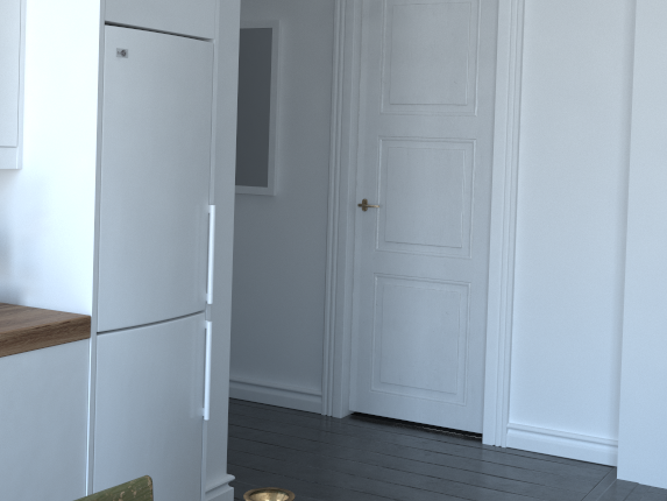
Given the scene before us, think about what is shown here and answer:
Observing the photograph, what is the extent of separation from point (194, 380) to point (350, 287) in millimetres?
1794

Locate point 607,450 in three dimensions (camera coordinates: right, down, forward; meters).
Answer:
(1.27, 0.92, 4.79)

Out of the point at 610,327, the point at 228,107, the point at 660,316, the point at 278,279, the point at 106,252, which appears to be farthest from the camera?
the point at 278,279

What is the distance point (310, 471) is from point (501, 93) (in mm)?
1970

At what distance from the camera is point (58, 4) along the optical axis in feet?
10.8

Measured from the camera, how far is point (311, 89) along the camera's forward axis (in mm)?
5454

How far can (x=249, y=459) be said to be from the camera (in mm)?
4756

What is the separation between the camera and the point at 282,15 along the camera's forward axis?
5.51m

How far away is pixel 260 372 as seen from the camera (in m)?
5.76

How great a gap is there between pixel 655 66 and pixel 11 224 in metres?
2.72

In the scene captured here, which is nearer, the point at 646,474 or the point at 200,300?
the point at 200,300

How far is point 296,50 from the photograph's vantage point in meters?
5.49

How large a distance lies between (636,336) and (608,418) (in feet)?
1.65

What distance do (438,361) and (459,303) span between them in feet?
1.07

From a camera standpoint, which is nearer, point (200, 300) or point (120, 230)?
point (120, 230)

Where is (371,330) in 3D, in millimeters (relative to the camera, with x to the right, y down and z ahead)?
(204, 416, 5445)

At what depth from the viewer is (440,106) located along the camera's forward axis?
5154 millimetres

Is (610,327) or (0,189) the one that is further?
(610,327)

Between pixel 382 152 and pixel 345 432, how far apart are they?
1442 millimetres

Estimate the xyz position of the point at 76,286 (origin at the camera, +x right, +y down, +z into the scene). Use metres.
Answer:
(-0.82, 0.11, 3.34)

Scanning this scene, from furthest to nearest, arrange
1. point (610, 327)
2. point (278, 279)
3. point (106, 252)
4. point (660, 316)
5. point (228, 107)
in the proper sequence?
1. point (278, 279)
2. point (610, 327)
3. point (660, 316)
4. point (228, 107)
5. point (106, 252)

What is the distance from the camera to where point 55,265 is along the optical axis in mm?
3375

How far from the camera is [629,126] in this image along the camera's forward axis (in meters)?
4.63
